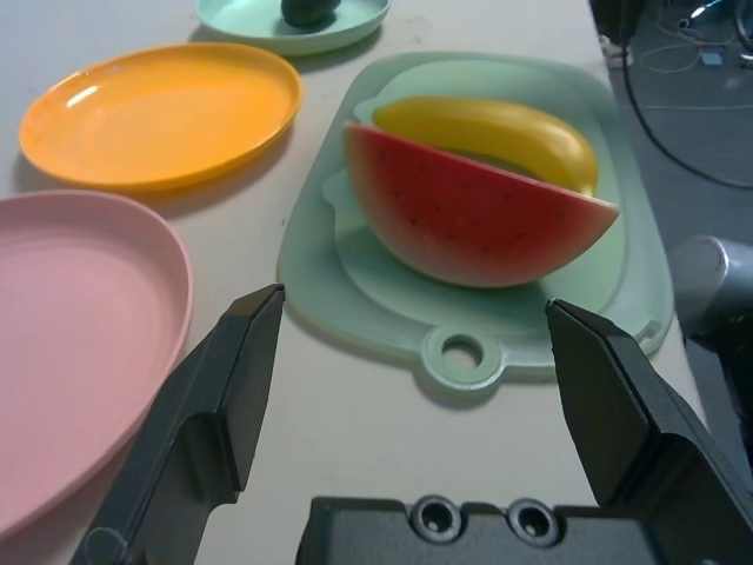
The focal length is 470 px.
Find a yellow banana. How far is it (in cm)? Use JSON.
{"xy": [511, 132], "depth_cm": 30.7}
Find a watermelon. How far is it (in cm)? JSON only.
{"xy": [468, 223], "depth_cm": 21.2}
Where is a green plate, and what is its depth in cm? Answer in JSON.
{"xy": [348, 288], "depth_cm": 24.0}
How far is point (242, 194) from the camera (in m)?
0.299
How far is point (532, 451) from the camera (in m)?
0.186
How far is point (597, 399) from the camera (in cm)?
9.7
